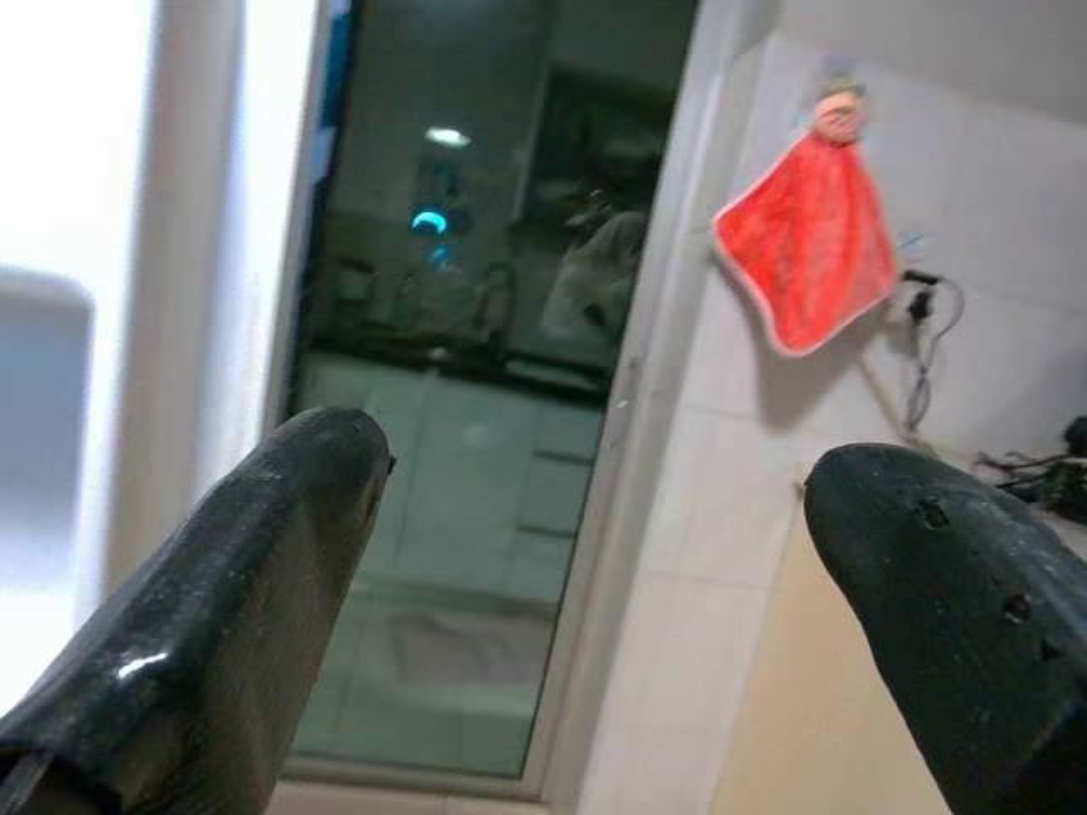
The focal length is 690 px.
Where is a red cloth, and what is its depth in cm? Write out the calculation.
Pixel: (814, 236)
Edges: (780, 157), (869, 309)
Span in the image = sqrt((869 - 780)^2 + (309 - 157)^2) = 176 px
Real span ≈ 23.8 cm
Depth = focal length * real span / span in the image = 690 * 23.8 / 176 = 93.3 cm
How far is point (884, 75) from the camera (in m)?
0.922
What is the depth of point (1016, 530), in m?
0.066
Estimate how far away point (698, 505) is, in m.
0.967
